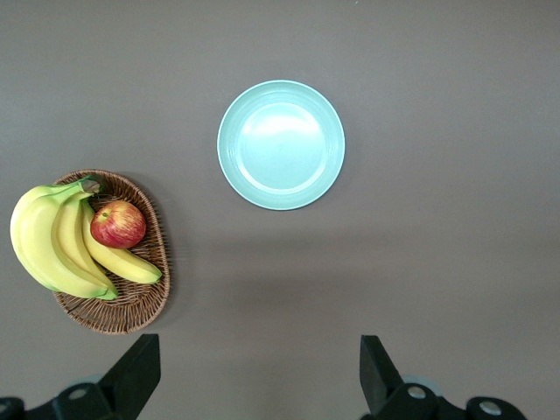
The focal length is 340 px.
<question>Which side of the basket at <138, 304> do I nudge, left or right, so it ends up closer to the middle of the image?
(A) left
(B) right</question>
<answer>(A) left</answer>
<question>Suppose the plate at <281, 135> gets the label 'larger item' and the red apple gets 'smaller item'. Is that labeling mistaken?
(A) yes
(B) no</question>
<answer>(B) no</answer>
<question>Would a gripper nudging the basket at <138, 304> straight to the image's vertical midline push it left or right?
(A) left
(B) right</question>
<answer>(B) right</answer>
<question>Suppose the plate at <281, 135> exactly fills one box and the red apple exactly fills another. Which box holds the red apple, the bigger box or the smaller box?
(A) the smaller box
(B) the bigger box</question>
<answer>(A) the smaller box</answer>
